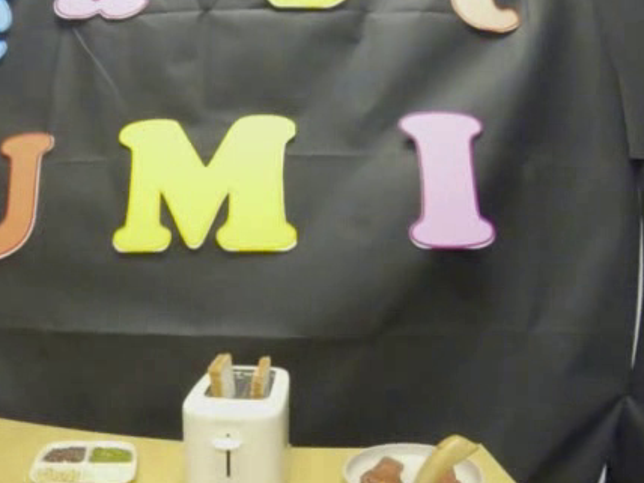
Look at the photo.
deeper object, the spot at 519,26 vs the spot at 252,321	The spot at 519,26
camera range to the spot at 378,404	84.9 centimetres
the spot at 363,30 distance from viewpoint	97.8 centimetres
